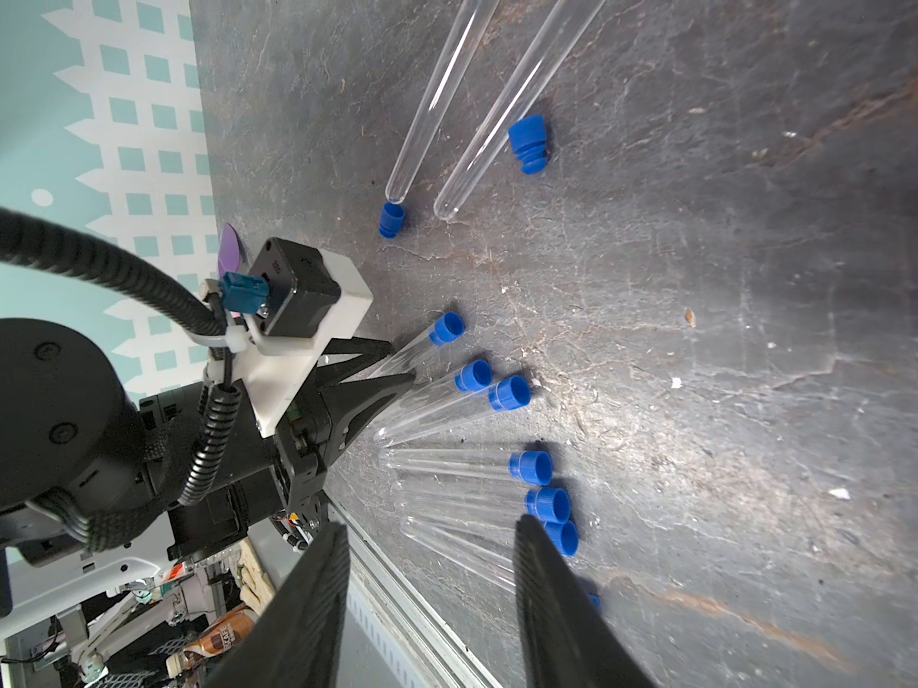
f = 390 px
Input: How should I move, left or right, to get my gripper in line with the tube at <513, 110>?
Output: right
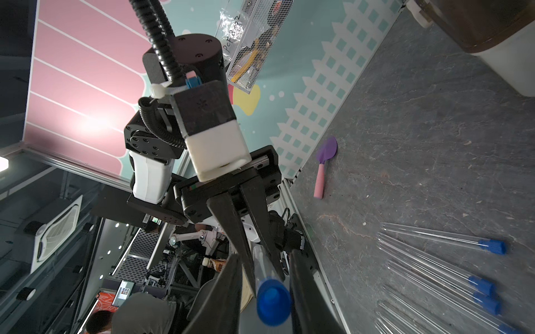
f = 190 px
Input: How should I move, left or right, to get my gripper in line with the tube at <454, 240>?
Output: right
